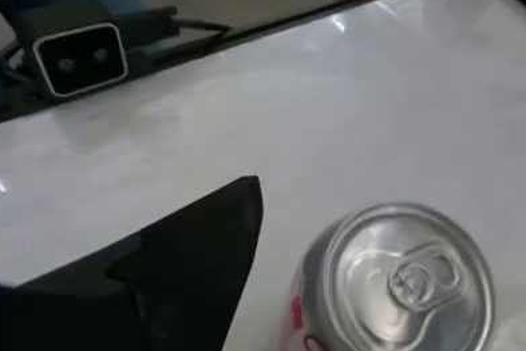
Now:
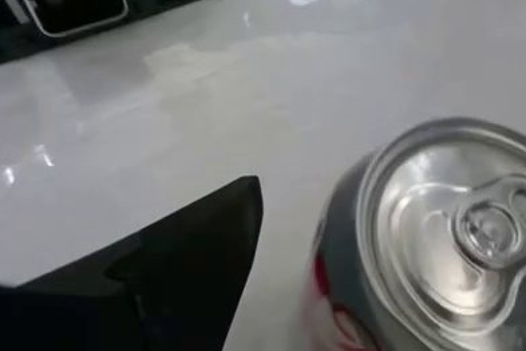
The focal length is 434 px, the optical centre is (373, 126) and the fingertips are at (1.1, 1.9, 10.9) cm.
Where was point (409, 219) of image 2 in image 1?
[358, 274]
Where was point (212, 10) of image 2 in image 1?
[200, 68]
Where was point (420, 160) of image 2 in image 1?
[370, 230]
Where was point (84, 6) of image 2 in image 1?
[91, 69]
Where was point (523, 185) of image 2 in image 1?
[440, 252]
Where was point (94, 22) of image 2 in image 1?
[97, 83]
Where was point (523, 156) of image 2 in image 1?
[443, 229]
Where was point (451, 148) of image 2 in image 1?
[394, 222]
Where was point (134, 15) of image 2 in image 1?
[132, 75]
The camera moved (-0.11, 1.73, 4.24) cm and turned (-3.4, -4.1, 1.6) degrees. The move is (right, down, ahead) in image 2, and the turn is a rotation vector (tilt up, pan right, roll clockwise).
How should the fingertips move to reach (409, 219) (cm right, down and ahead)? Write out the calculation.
In image 1: (358, 274)
Lens distortion: small
Without the rotation = (358, 274) rotated by (3.4, 4.1, -1.6) degrees = (393, 246)
Shift in y = 246 − 219 = 27 px
Pixels from centre = 246 − 126 = 120 px
Depth = (focal length × move down − pixels from centre × move ahead) ÷ shift = (434 × 1.73 − 120 × 4.24) ÷ 27 = (750.82 − 508.8) ÷ 27 = 242.02 ÷ 27 = 9.0 cm
Right of the camera = (x − centre x) × depth ÷ focal length = (409 − 373) × 9.0 ÷ 434 = 0.7 cm
Down from the camera = (y − centre y) × depth ÷ focal length = (219 − 126) × 9.0 ÷ 434 = 1.9 cm
Offset = (right, down, depth) − fingertips = (0.7, 1.9, 9.0) − (1.1, 1.9, 10.9) = (-0.4, 0.0, -1.9) cm
Between the fingers? yes
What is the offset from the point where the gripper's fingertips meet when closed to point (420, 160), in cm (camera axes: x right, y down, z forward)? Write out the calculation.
In image 1: (370, 230)
Lens distortion: small
Without the rotation = (370, 230) rotated by (3.4, 4.1, -1.6) degrees = (403, 203)
Shift in y = 203 − 160 = 43 px
Pixels from centre = 203 − 126 = 77 px
Depth = (focal length × move down − pixels from centre × move ahead) ÷ shift = (434 × 1.73 − 77 × 4.24) ÷ 43 = (750.82 − 326.48) ÷ 43 = 424.34 ÷ 43 = 9.9 cm
Right of the camera = (x − centre x) × depth ÷ focal length = (420 − 373) × 9.9 ÷ 434 = 1.1 cm
Down from the camera = (y − centre y) × depth ÷ focal length = (160 − 126) × 9.9 ÷ 434 = 0.8 cm
Offset = (right, down, depth) − fingertips = (1.1, 0.8, 9.9) − (1.1, 1.9, 10.9) = (0.0, -1.1, -1.0) cm
Between the fingers? maybe
